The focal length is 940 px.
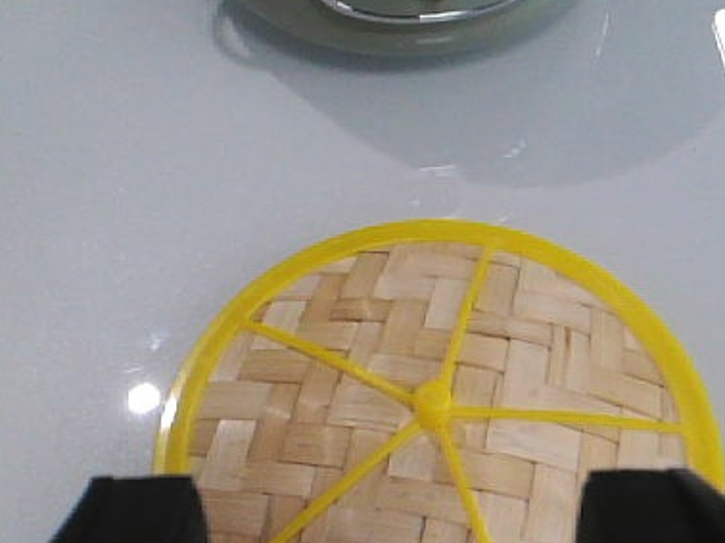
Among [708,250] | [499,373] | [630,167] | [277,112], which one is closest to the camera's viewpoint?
[499,373]

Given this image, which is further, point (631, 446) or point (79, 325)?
point (79, 325)

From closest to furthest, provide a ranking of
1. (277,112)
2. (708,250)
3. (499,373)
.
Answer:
(499,373)
(708,250)
(277,112)

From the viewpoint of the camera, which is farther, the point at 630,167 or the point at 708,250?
the point at 630,167

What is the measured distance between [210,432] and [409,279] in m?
0.106

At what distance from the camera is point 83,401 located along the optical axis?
0.407 meters

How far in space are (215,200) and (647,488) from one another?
15.31 inches

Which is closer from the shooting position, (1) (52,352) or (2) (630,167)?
(1) (52,352)

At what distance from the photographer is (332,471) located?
0.346 metres

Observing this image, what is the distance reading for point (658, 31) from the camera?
0.534 meters

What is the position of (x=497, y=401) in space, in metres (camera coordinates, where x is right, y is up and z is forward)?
(0.051, -0.049, 0.357)

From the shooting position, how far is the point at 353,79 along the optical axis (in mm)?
521

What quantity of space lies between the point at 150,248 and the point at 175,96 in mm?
104

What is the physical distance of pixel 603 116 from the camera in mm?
497

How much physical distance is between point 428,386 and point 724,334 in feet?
0.482

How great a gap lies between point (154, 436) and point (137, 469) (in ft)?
0.050

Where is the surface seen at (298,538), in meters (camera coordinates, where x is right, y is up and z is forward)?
(-0.023, -0.095, 0.337)

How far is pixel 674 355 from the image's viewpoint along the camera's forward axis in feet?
1.270

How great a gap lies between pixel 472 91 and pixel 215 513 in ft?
0.893

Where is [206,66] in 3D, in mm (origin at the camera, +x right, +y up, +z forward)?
(-87, 114, 531)

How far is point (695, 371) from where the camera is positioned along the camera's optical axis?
0.384 meters

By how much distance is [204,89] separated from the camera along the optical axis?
1.707 ft

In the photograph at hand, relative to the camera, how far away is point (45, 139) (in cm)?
50.2
